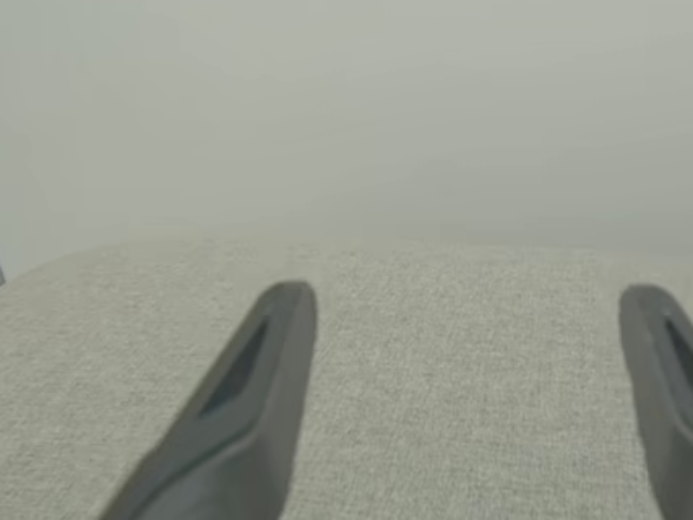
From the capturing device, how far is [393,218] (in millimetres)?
768

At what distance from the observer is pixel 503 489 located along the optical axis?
0.255m

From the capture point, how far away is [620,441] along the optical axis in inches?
10.45

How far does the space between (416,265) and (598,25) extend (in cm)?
32.8

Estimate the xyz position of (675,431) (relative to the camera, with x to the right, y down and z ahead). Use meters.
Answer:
(0.032, 0.017, 0.073)

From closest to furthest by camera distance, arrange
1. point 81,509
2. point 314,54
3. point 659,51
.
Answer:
point 81,509, point 659,51, point 314,54

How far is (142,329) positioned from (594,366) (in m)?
0.210

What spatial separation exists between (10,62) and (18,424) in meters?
0.598

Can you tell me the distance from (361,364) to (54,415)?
0.121m

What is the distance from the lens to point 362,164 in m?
0.754

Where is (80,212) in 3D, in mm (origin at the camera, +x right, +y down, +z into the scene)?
(-275, -51, 902)

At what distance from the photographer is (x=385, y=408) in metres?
0.304

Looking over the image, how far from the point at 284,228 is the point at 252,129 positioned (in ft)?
0.341

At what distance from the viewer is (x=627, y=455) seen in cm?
25.9

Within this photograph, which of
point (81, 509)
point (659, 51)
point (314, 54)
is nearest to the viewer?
point (81, 509)

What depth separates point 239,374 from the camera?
0.294 feet

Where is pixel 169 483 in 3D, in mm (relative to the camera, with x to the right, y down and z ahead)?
(-16, 20, 76)

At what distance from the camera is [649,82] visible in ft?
2.047

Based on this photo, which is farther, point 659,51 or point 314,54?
point 314,54

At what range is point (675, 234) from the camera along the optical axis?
2.223 feet

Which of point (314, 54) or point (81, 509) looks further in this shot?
point (314, 54)

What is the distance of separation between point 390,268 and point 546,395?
13.8 cm
